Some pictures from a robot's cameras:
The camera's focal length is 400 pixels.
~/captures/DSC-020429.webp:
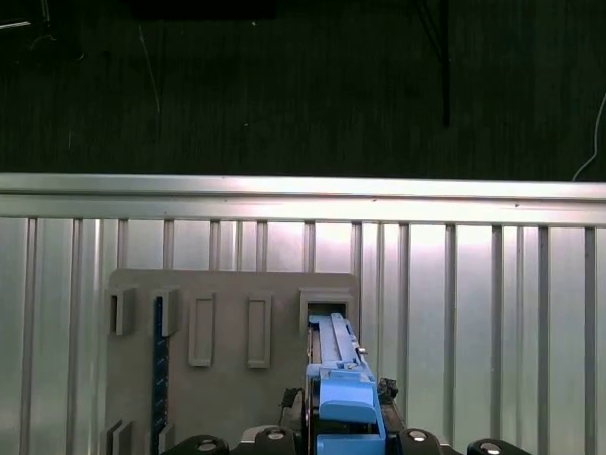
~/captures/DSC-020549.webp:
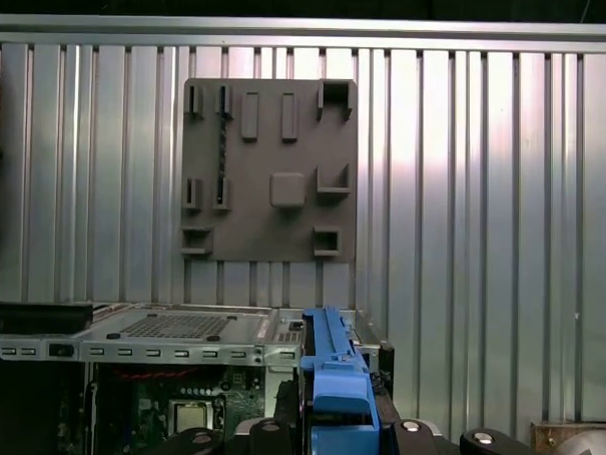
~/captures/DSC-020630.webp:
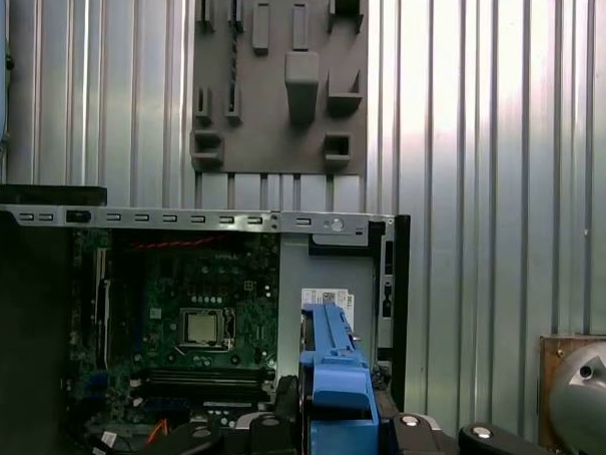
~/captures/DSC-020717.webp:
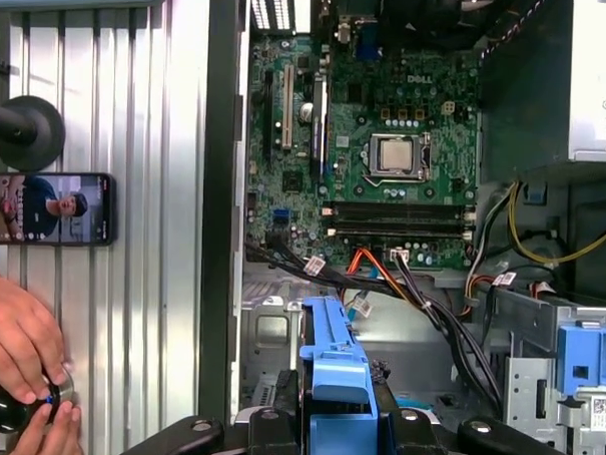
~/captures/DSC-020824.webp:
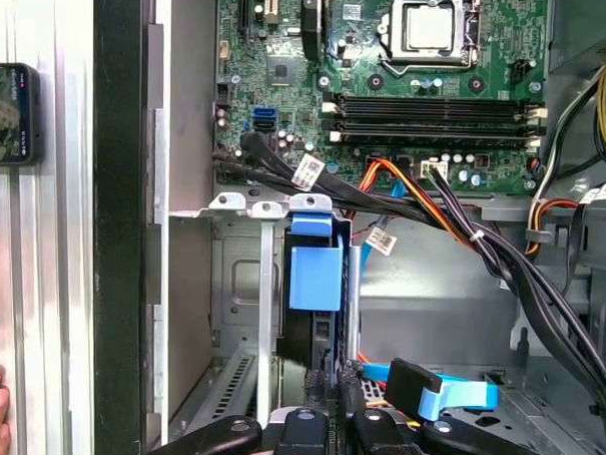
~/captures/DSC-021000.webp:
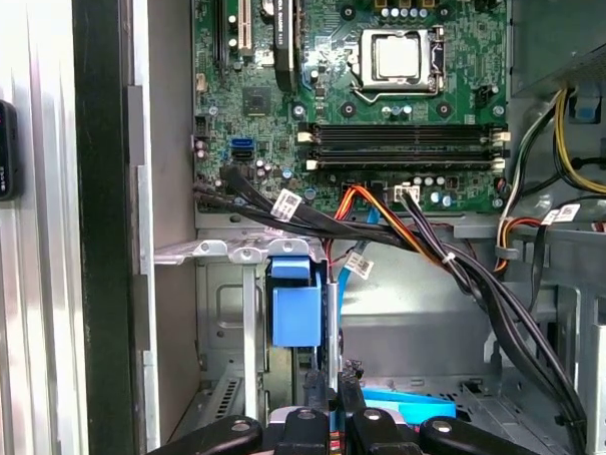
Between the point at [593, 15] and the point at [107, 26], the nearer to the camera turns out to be the point at [107, 26].
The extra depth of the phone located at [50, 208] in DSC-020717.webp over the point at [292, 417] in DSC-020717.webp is 31.8 cm.
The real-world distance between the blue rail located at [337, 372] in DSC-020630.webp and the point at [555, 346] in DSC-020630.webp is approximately 45.6 cm.
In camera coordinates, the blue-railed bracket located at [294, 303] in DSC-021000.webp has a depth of 17.3 cm.
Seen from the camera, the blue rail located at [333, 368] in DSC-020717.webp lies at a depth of 12.6 cm.
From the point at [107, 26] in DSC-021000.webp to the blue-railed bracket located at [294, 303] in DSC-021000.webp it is 13.2 cm.
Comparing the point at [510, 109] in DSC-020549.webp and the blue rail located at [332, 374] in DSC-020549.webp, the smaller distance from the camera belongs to the blue rail located at [332, 374] in DSC-020549.webp.
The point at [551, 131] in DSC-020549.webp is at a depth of 47.9 cm.
